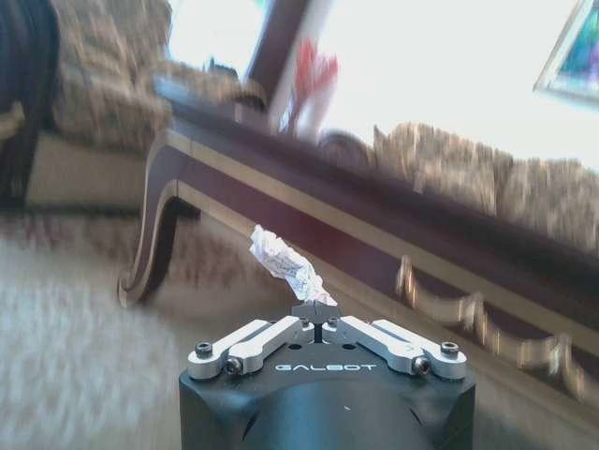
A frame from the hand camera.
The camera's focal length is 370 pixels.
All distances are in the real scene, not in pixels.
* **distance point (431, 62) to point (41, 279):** 240.0 cm
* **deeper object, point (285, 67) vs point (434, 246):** point (285, 67)
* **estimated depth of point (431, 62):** 232.4 cm
